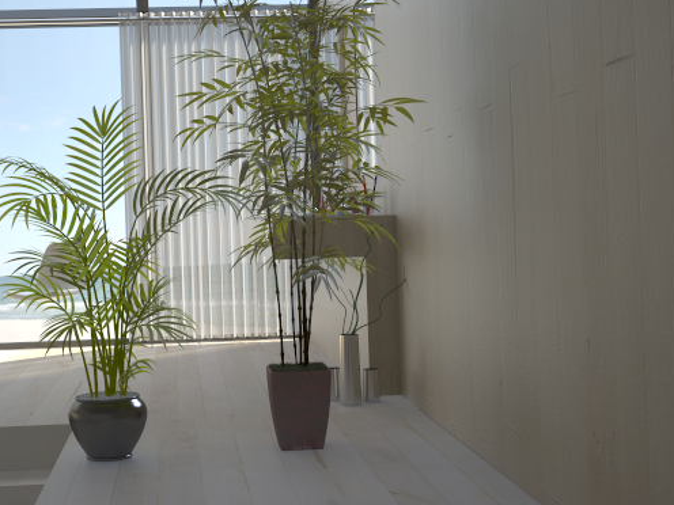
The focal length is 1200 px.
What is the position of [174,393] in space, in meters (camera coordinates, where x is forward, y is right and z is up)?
(5.43, -0.74, -0.64)

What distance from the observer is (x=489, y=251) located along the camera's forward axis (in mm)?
3657

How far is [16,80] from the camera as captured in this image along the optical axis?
17414 mm

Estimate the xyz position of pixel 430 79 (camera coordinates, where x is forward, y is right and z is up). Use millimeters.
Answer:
(4395, 338, 632)

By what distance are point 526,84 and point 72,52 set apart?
15.2 m

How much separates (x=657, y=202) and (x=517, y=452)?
4.12ft

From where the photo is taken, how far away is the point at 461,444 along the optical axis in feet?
13.4

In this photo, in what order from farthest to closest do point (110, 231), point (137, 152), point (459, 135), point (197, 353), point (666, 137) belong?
point (110, 231) > point (137, 152) > point (197, 353) > point (459, 135) > point (666, 137)

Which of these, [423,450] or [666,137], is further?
[423,450]

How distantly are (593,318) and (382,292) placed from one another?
244 centimetres

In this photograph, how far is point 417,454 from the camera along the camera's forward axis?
12.9ft

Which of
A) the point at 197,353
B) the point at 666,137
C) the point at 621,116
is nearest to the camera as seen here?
the point at 666,137

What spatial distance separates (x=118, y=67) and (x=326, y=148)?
46.3 feet

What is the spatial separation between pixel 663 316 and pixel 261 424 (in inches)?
94.9

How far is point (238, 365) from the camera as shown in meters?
6.38

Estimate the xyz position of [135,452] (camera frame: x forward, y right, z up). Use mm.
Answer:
(4040, -680, -675)

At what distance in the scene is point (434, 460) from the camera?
381 cm

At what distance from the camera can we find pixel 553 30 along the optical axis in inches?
117

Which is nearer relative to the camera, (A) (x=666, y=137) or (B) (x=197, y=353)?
(A) (x=666, y=137)

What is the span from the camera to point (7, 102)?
17.4 meters

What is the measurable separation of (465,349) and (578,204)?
4.11 feet

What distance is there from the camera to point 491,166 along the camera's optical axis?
11.8ft

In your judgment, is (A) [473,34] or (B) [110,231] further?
(B) [110,231]
